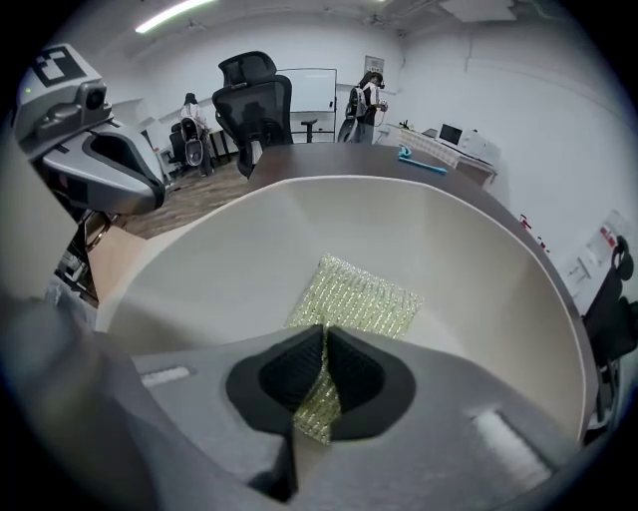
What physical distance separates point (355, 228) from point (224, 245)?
11.0cm

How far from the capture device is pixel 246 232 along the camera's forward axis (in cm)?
10.1

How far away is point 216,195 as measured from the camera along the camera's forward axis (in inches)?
72.48

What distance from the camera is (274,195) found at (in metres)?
0.105

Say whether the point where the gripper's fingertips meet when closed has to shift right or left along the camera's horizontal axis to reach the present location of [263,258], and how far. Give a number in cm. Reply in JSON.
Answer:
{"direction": "left", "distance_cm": 3.9}

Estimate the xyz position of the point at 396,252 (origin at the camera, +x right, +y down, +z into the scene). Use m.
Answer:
(0.074, 0.000, 0.142)

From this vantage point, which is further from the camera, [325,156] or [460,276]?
[325,156]

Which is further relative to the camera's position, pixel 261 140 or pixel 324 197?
pixel 261 140

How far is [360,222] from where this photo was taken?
134 mm

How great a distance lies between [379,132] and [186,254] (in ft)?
12.964

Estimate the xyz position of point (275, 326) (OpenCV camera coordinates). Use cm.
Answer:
(-4.3, 6.9, 12.9)

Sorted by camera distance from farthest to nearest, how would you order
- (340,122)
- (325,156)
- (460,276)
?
(340,122) → (325,156) → (460,276)

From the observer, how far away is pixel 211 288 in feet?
0.299

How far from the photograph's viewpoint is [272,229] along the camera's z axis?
11.4cm

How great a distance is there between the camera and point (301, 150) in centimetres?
50.2

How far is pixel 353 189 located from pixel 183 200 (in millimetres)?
2854

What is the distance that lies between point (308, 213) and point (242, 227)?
55 millimetres

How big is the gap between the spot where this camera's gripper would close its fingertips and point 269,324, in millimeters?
48

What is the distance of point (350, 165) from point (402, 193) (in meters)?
0.345

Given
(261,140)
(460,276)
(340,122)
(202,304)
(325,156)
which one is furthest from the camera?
(340,122)

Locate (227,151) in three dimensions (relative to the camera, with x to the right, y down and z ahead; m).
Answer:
(-2.086, -2.238, 2.688)

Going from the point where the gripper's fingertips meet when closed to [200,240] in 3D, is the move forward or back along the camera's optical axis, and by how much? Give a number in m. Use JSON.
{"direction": "back", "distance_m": 0.026}

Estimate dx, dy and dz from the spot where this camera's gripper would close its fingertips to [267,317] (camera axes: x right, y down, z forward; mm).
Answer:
(-42, 7, 22)

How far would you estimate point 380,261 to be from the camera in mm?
147

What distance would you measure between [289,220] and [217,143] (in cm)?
404.3

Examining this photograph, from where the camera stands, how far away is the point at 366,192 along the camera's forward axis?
0.119m

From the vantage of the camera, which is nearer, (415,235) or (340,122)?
(415,235)
